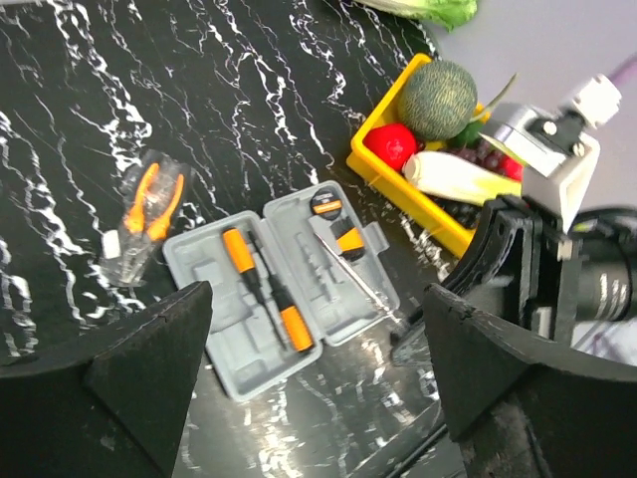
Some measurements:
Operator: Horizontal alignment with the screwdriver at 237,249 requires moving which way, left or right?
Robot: left
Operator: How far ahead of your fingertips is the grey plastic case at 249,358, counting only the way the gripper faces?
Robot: 4 in
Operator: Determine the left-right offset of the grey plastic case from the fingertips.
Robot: 3 in to the left
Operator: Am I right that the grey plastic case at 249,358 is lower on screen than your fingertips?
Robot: yes
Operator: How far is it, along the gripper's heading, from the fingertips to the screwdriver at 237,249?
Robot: 8 in
